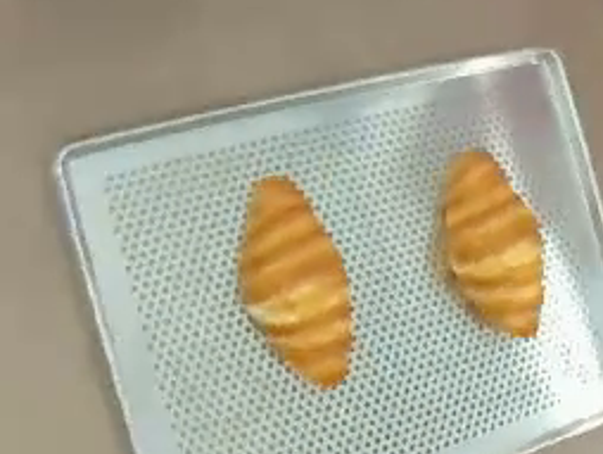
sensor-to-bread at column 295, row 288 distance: 0.560 m
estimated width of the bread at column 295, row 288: 0.071 m
